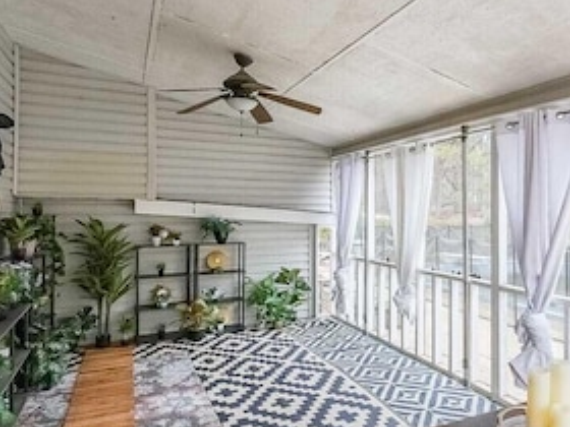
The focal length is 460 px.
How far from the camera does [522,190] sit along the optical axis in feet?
9.48

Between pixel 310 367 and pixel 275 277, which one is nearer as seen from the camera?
pixel 310 367

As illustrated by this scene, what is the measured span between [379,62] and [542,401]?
245 centimetres

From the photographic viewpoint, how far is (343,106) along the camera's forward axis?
4.32 metres

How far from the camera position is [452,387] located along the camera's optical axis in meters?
3.78

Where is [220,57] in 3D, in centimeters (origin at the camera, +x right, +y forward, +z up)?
(-47, 392, 130)

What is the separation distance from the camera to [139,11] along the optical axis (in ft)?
11.2

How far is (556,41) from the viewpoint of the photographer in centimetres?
217

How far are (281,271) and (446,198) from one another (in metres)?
2.69

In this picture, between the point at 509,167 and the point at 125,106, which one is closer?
the point at 509,167

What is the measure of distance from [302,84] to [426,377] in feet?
9.39

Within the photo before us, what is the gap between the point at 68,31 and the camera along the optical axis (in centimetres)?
431

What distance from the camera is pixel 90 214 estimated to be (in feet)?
18.6

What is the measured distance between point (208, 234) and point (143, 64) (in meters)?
2.14

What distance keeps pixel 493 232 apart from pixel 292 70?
2102 mm

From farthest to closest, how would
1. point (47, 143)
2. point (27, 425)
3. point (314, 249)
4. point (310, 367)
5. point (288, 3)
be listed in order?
point (314, 249), point (47, 143), point (310, 367), point (27, 425), point (288, 3)

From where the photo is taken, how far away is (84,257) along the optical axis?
563 cm

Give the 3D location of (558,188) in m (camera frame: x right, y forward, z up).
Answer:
(1.76, 2.60, 0.16)

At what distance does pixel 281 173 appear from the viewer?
6.22 meters

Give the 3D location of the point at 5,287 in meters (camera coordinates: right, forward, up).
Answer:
(-1.70, 3.35, -0.46)

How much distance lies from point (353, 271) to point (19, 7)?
4275 millimetres

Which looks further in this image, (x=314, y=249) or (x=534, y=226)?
(x=314, y=249)

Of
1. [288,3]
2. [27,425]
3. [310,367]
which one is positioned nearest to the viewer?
[288,3]
